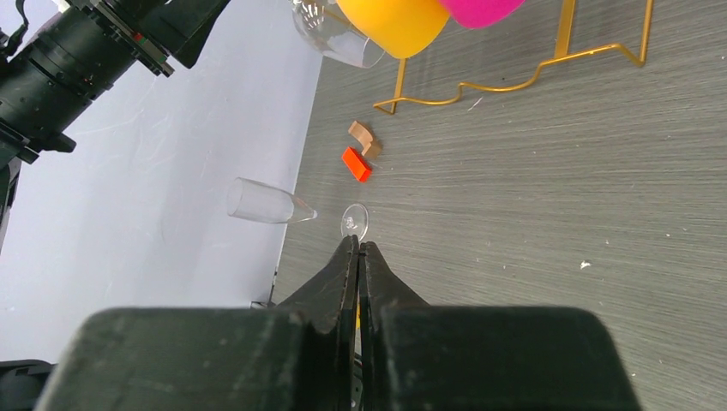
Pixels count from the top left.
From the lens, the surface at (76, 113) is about three hundred twenty-one millimetres away.
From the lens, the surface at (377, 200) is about five hundred ninety-two millimetres away.
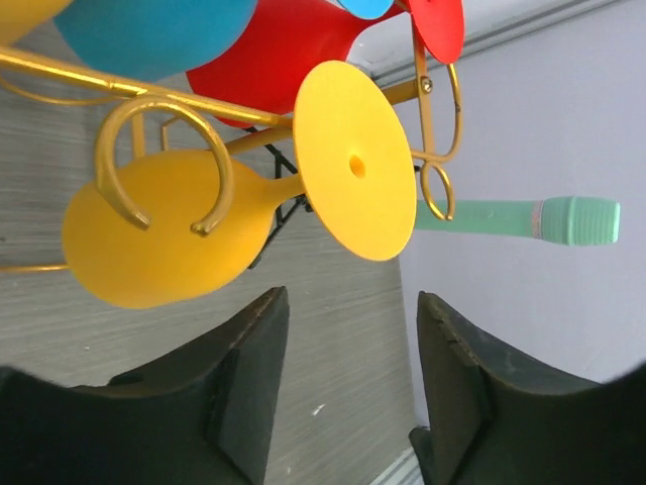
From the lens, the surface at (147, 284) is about two hundred thirteen millimetres away.
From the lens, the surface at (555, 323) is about seven hundred fourteen millimetres away.
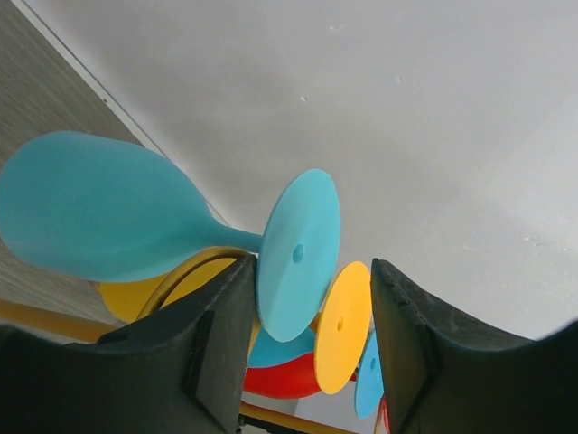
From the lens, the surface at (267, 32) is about three hundred fifty-six millimetres away.
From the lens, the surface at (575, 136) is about three hundred forty-two millimetres away.
